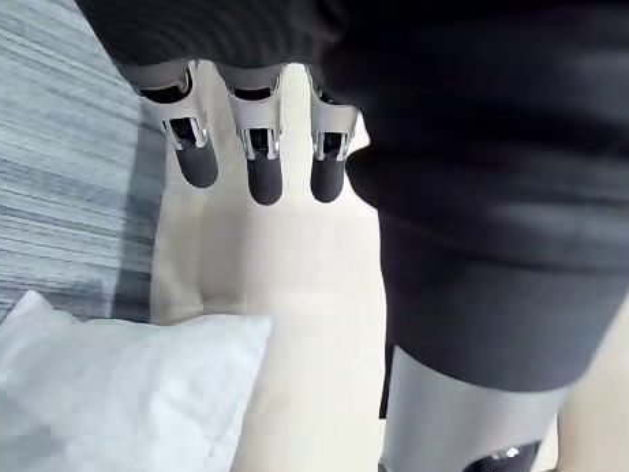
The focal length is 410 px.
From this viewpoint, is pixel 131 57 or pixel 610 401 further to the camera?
pixel 610 401

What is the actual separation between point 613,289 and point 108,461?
372 millimetres

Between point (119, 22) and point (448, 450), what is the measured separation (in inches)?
3.59

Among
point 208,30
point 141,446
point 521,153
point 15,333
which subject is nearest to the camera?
point 521,153

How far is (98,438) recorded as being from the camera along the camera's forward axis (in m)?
0.331

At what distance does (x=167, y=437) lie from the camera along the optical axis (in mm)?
328

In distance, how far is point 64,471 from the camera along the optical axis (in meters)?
0.325

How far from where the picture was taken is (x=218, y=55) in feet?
0.273

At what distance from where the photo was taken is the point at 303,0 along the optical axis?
5.9 centimetres

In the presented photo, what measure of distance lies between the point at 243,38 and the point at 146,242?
635 mm

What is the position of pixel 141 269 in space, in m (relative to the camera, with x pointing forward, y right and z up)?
(0.647, -0.261, -0.052)

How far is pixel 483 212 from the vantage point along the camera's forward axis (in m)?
0.048

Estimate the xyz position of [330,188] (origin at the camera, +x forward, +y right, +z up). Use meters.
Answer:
(0.186, 0.008, 0.021)

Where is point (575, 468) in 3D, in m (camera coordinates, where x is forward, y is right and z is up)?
(0.649, 0.437, -0.390)

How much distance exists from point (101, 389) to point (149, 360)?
44mm

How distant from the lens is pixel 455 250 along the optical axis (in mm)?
52

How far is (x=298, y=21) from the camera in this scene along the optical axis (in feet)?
0.207

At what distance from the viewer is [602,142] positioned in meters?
0.043

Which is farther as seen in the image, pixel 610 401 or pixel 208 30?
pixel 610 401

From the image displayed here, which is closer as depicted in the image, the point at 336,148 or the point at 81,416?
the point at 336,148

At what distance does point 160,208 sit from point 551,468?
0.741 m

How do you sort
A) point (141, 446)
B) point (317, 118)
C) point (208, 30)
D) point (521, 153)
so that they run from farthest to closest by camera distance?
point (141, 446) → point (317, 118) → point (208, 30) → point (521, 153)

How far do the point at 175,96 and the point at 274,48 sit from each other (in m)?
0.067
